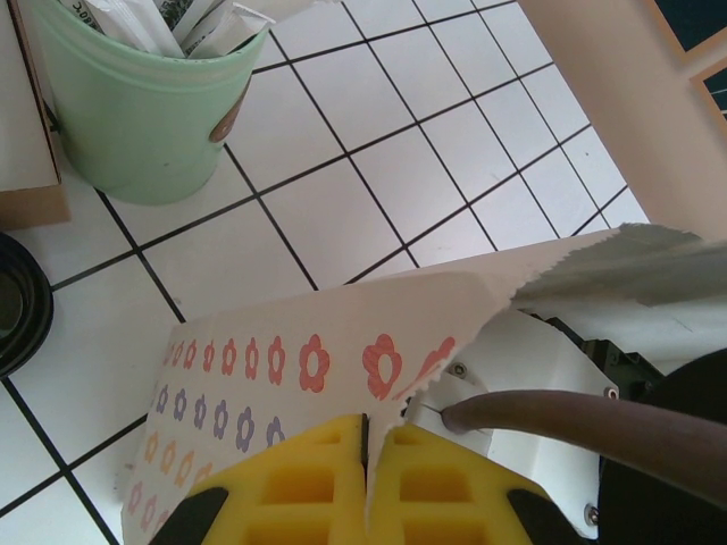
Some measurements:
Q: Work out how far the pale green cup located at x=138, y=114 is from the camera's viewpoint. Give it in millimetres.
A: Roughly 221 millimeters.
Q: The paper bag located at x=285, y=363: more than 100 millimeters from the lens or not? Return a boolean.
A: True
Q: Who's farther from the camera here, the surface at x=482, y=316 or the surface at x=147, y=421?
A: The surface at x=147, y=421.
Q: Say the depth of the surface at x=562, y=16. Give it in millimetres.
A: Roughly 635 millimeters.
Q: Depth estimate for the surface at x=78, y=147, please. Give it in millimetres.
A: Roughly 272 millimeters.
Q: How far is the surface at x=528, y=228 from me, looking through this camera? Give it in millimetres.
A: Roughly 503 millimeters.
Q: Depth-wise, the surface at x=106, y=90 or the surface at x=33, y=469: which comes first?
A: The surface at x=106, y=90.
